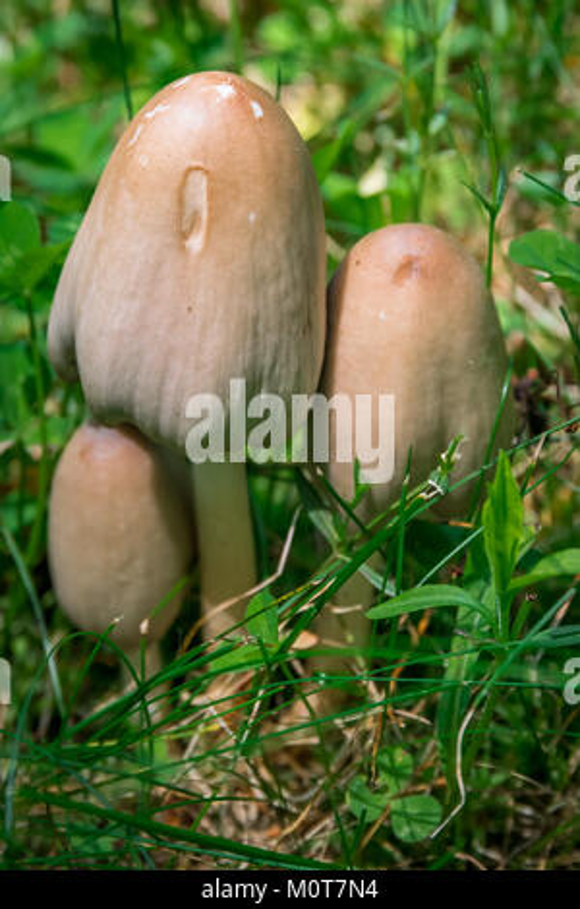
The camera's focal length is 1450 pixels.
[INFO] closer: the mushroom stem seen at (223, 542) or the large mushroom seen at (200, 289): the large mushroom
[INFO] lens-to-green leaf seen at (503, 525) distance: 0.24 metres
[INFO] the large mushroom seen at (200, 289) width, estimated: 0.05 metres
